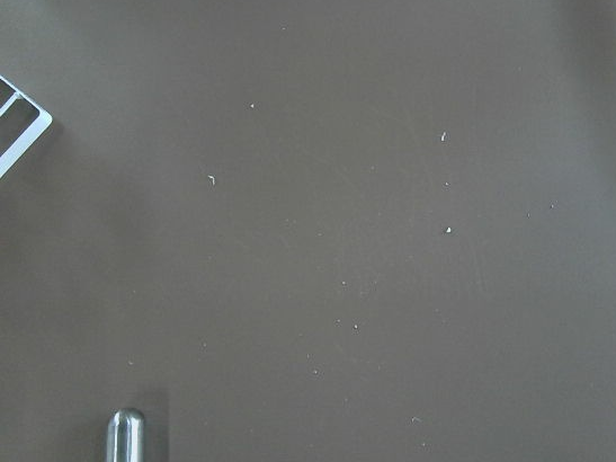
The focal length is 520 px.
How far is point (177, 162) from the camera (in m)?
0.387
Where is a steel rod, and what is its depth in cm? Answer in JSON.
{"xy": [126, 434], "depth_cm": 33.4}
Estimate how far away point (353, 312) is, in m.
0.371
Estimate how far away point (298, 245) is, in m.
0.379
